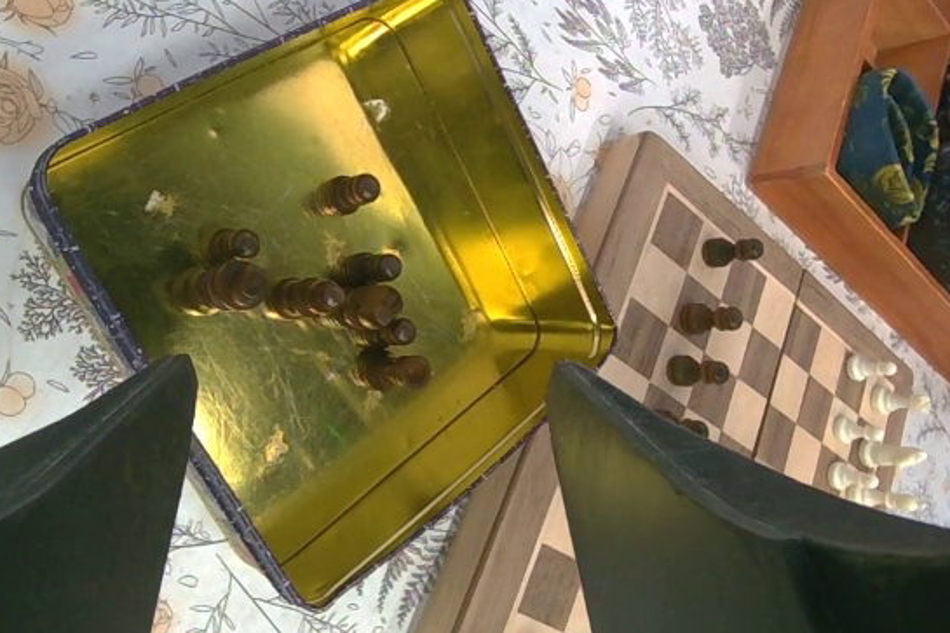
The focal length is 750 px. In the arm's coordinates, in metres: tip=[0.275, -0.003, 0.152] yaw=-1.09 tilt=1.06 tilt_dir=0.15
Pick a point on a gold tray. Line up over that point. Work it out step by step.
Gold tray: at (333, 462)
Spot straight below the gripper: (184, 363)
Offset right in the picture ~ 0.060 m
Offset up in the picture ~ -0.039 m
Picture right, in the arm's axes = (cos(yaw), sin(yaw)) = (cos(-1.09), sin(-1.09)) = (0.462, -0.887)
Picture up, in the arm's axes = (-sin(yaw), cos(yaw)) = (0.887, 0.462)
Move = offset right * picture right + offset up * picture up = 0.060 * (0.462, -0.887) + (-0.039) * (0.887, 0.462) = (-0.007, -0.071) m
New position = tip + move = (0.275, -0.003) + (-0.007, -0.071) = (0.268, -0.074) m
Length of the move = sqrt((-0.007)**2 + (-0.071)**2) = 0.071 m
Already lined up (within 0.02 m)? 0.071 >= 0.02, so no
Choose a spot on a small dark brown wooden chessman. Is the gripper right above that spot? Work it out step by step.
Small dark brown wooden chessman: at (717, 250)
Spot straight below the gripper: (184, 363)
Offset right in the picture ~ 0.263 m
Offset up in the picture ~ 0.057 m
Picture right, in the arm's axes = (cos(yaw), sin(yaw)) = (cos(-1.09), sin(-1.09)) = (0.462, -0.887)
Picture up, in the arm's axes = (-sin(yaw), cos(yaw)) = (0.887, 0.462)
Move = offset right * picture right + offset up * picture up = 0.263 * (0.462, -0.887) + 0.057 * (0.887, 0.462) = (0.172, -0.207) m
New position = tip + move = (0.275, -0.003) + (0.172, -0.207) = (0.447, -0.210) m
Length of the move = sqrt(0.172**2 + (-0.207)**2) = 0.269 m
Lined up (within 0.02 m)? 0.269 >= 0.02, so no
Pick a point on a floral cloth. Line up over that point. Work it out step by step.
Floral cloth: at (888, 150)
Spot straight below the gripper: (184, 363)
Offset right in the picture ~ 0.359 m
Offset up in the picture ~ 0.114 m
Picture right, in the arm's axes = (cos(yaw), sin(yaw)) = (cos(-1.09), sin(-1.09)) = (0.462, -0.887)
Picture up, in the arm's axes = (-sin(yaw), cos(yaw)) = (0.887, 0.462)
Move = offset right * picture right + offset up * picture up = 0.359 * (0.462, -0.887) + 0.114 * (0.887, 0.462) = (0.267, -0.266) m
New position = tip + move = (0.275, -0.003) + (0.267, -0.266) = (0.542, -0.269) m
Length of the move = sqrt(0.267**2 + (-0.266)**2) = 0.377 m
Already lined up (within 0.02 m)? 0.377 >= 0.02, so no
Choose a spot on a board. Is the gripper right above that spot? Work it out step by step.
Board: at (508, 607)
Spot straight below the gripper: (184, 363)
Offset right in the picture ~ 0.134 m
Offset up in the picture ~ -0.102 m
Picture right, in the arm's axes = (cos(yaw), sin(yaw)) = (cos(-1.09), sin(-1.09)) = (0.462, -0.887)
Picture up, in the arm's axes = (-sin(yaw), cos(yaw)) = (0.887, 0.462)
Move = offset right * picture right + offset up * picture up = 0.134 * (0.462, -0.887) + (-0.102) * (0.887, 0.462) = (-0.029, -0.166) m
New position = tip + move = (0.275, -0.003) + (-0.029, -0.166) = (0.246, -0.169) m
Length of the move = sqrt((-0.029)**2 + (-0.166)**2) = 0.169 m
Lined up (within 0.02 m)? 0.169 >= 0.02, so no
